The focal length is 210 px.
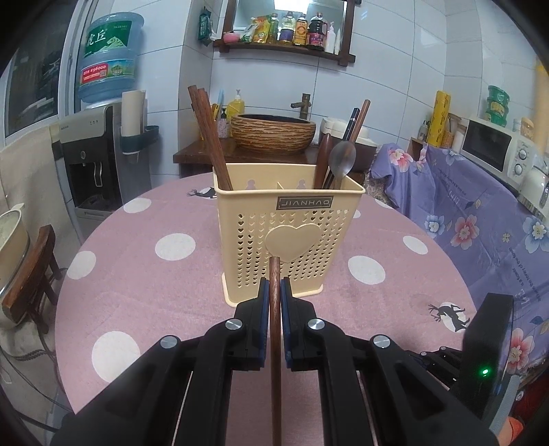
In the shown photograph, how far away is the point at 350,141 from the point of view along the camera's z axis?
0.219m

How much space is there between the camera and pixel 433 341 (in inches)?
8.12

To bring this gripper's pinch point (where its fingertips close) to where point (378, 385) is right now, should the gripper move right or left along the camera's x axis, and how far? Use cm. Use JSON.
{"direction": "right", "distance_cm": 3.6}

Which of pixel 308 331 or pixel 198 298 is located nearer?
pixel 308 331

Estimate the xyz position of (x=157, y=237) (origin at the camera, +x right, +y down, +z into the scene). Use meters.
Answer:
(-0.206, 0.014, 0.329)

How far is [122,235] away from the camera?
319 mm

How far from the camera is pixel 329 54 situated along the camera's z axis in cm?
78.5

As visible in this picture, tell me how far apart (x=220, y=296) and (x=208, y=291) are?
19mm

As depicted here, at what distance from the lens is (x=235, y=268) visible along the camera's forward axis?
20.7 centimetres

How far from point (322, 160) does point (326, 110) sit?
1.049 m

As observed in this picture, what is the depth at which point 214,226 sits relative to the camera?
14.82 inches

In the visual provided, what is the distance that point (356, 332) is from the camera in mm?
227

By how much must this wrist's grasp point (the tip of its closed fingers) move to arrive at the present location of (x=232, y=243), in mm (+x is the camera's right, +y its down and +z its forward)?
(-37, -23, 55)

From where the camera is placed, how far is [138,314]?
206mm

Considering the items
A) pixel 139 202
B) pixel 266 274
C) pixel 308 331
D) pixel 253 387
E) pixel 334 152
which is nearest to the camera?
pixel 308 331

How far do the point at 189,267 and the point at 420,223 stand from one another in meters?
0.954

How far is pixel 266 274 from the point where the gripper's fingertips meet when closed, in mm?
99

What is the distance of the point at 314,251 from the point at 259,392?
161 millimetres

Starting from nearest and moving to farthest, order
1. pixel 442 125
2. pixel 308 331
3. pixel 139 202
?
1. pixel 308 331
2. pixel 139 202
3. pixel 442 125

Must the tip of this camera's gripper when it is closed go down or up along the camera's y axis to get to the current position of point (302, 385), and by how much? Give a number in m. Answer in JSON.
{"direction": "down", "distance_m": 0.123}

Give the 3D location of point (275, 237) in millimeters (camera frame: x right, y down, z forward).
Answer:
(0, 6, 192)

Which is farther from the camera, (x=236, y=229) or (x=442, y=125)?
(x=442, y=125)

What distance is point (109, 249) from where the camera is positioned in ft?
0.927

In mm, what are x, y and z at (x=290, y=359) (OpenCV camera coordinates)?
(6, 49, 69)

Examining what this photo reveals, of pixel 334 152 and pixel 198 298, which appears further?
pixel 198 298

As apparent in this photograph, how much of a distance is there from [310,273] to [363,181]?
0.690m

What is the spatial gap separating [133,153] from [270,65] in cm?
85.2
